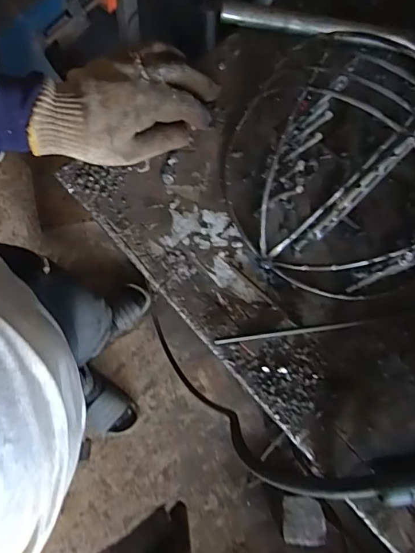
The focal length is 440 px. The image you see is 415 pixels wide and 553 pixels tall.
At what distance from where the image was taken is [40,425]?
303 mm

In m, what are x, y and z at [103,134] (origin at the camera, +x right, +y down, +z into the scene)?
(-0.087, -0.120, 0.349)

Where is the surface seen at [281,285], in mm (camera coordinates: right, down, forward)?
(66, 4, 410)

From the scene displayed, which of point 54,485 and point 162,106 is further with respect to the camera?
point 162,106

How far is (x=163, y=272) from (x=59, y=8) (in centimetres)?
95.1

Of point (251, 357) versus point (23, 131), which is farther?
point (251, 357)

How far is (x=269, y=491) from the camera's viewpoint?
4.055 feet

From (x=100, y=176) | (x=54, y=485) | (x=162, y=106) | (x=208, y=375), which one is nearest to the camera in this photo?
(x=54, y=485)

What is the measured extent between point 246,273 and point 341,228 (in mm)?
102

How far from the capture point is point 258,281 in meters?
0.41

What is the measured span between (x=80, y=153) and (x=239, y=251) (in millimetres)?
167

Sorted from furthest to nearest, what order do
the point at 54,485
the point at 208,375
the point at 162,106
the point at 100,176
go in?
the point at 208,375
the point at 100,176
the point at 162,106
the point at 54,485

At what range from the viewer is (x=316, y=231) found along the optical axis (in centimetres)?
36.7

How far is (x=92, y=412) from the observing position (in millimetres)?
1157

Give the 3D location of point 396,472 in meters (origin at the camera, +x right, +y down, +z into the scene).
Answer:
(0.143, 0.144, 0.374)

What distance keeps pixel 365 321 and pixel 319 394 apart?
74 mm

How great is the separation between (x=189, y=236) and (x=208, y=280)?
43 millimetres

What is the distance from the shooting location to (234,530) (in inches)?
49.18

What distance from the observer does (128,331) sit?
126.7 centimetres

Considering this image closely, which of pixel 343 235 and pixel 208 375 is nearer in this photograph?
pixel 343 235

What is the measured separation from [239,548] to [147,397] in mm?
430

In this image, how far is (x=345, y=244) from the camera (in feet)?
1.39

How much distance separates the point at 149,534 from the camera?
437 mm
